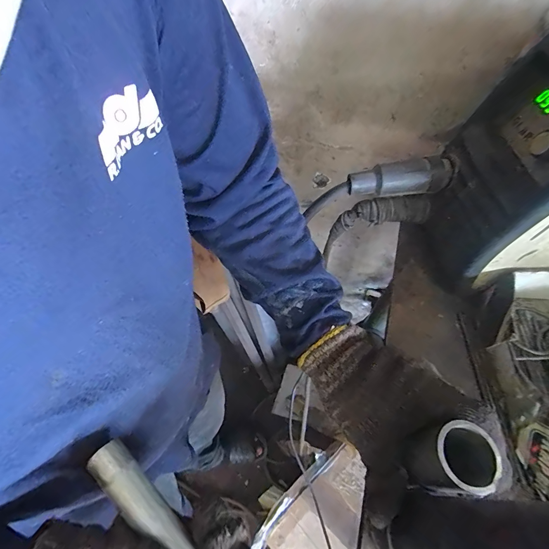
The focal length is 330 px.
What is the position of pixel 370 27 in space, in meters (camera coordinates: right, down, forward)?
(0.127, -0.324, 0.429)

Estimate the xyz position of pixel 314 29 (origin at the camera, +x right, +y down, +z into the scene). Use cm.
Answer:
(5.6, -33.9, 45.2)

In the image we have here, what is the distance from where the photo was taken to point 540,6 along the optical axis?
0.349 m

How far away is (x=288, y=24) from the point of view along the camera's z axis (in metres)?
0.456

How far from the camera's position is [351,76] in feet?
1.609

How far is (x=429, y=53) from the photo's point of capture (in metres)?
0.433

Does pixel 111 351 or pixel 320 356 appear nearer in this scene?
pixel 111 351

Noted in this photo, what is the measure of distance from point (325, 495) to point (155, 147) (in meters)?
0.836

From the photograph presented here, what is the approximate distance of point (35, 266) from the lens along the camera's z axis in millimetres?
168

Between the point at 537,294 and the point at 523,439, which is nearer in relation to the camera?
the point at 523,439

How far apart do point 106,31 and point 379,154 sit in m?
0.499

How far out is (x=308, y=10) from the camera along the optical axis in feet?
1.423

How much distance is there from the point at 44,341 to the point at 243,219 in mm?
176

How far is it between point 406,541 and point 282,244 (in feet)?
0.785

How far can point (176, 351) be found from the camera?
0.900 ft

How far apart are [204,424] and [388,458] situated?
46.6 centimetres

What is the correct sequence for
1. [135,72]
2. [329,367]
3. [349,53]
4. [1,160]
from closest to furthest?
[1,160] → [135,72] → [329,367] → [349,53]

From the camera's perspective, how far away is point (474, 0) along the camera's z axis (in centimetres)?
38.1

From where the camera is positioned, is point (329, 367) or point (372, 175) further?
point (372, 175)

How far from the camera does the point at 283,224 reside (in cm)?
30.5

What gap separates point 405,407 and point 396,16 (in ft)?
1.503

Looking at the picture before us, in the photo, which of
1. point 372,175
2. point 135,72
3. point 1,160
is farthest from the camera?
point 372,175

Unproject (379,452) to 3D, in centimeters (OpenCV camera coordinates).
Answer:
(7.9, 13.5, 24.8)
